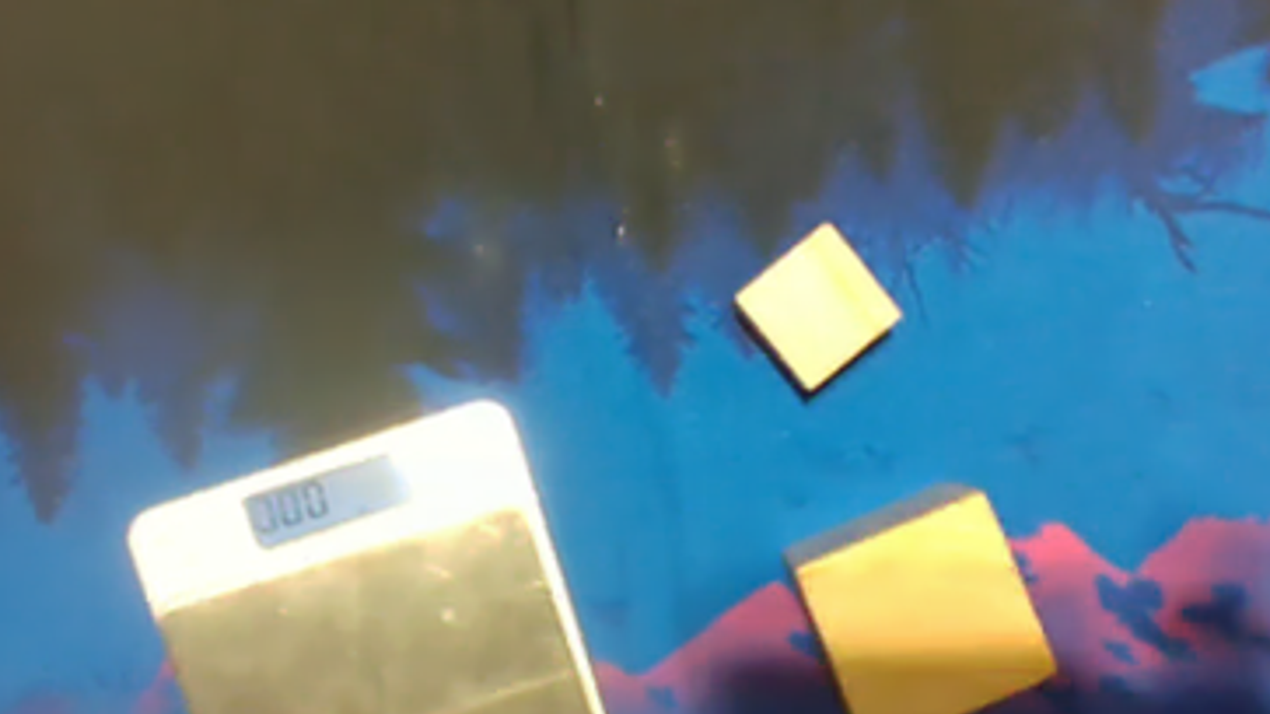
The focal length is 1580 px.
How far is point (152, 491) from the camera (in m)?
0.427
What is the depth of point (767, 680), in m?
0.427
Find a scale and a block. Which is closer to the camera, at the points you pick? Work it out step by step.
Scale: pixel (351, 575), depth ~ 41.4 cm
Block: pixel (911, 582), depth ~ 37.5 cm
Depths: 37.5 < 41.4
Closer to the camera: block
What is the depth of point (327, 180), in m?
0.421
